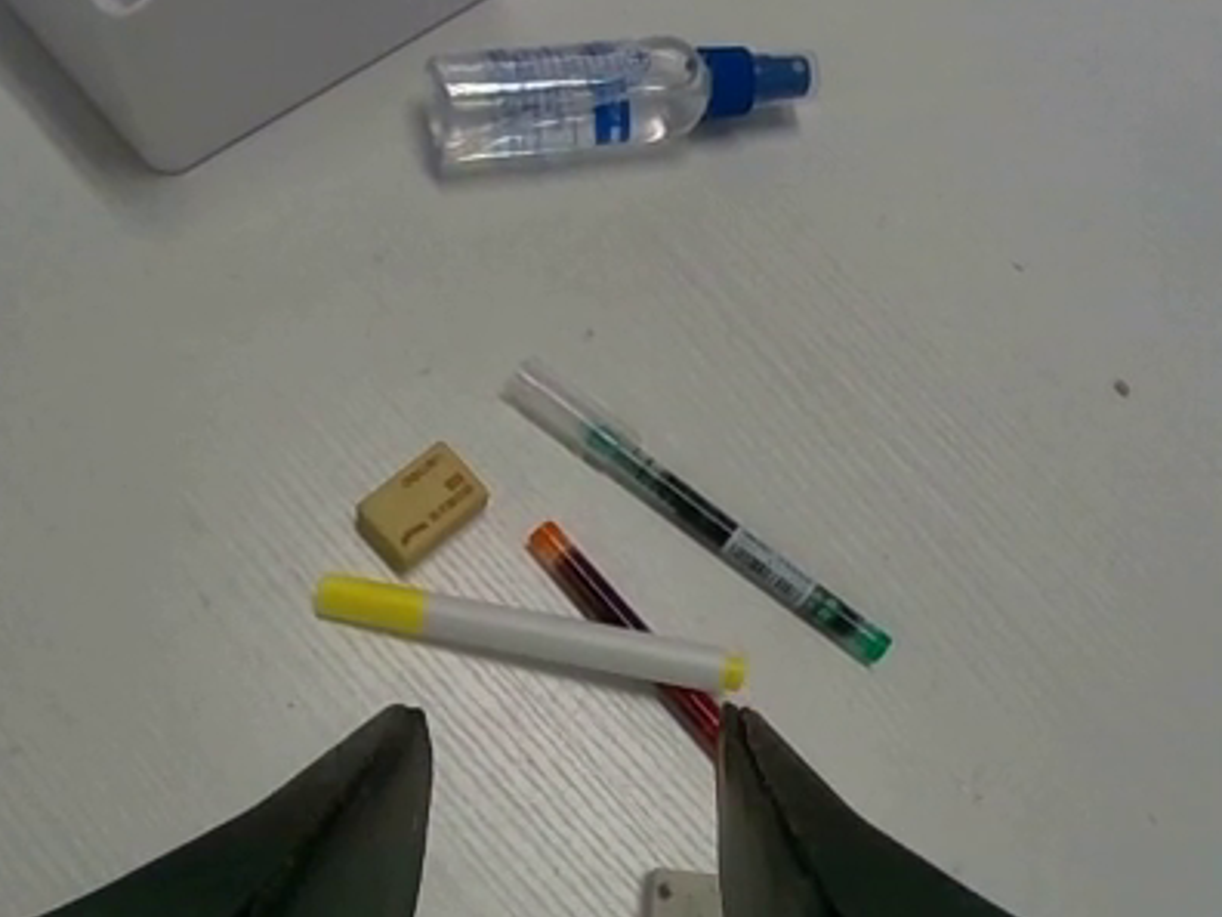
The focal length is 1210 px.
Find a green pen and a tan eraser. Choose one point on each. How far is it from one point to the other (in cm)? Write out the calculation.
Green pen: at (698, 510), depth ≈ 37.0 cm
Tan eraser: at (421, 504), depth ≈ 35.0 cm
Difference in the image plane ≈ 8.1 cm
Depth difference = 37.0 - 35.0 = 2.0 cm
Straight-line distance = √(difference in the image plane² + depth difference²) = √(8.1² + 2.0²) = 8.3 cm
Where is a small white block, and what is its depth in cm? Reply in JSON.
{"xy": [683, 912], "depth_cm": 33.2}
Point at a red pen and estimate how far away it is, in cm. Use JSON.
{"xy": [615, 606], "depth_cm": 35.8}
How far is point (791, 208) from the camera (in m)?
0.42
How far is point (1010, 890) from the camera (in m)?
0.36
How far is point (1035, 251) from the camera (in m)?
0.43
